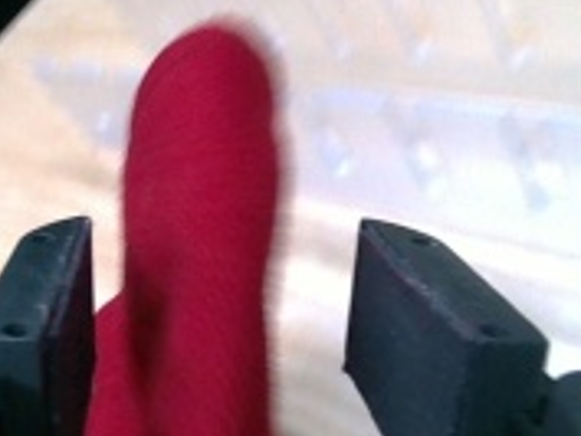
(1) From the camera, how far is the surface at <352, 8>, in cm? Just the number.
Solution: 29.9
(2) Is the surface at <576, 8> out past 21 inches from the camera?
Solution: No
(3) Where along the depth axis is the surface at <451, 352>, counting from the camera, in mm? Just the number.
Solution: 80
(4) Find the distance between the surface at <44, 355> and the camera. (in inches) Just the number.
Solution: 2.8
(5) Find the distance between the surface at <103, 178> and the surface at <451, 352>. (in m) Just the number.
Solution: 0.329
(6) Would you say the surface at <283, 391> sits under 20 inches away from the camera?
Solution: Yes
